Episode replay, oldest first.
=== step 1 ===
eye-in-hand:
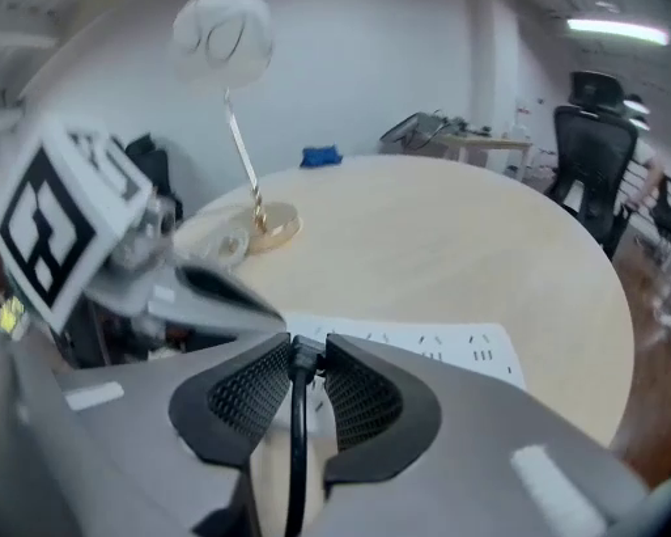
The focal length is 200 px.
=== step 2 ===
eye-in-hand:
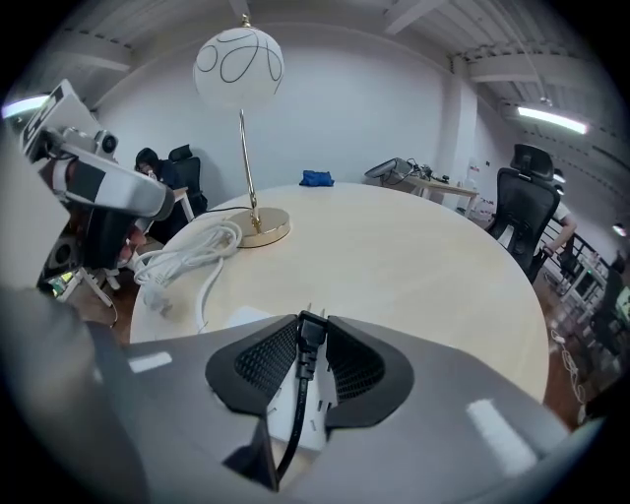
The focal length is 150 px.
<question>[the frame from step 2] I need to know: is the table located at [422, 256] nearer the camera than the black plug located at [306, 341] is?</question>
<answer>no</answer>
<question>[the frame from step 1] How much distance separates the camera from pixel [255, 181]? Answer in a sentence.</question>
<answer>The depth is 26.3 cm.</answer>
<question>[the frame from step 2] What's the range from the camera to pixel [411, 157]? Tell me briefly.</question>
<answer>Close to 164.9 cm.</answer>
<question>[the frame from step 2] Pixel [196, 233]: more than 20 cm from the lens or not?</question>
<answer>yes</answer>
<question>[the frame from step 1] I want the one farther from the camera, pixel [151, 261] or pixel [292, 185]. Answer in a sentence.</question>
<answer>Pixel [292, 185] is deeper.</answer>
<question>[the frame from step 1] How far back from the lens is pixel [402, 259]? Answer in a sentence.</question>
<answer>I'd say 26.6 cm.</answer>
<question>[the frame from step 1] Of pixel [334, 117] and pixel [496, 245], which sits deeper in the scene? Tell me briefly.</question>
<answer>Looks like pixel [334, 117].</answer>
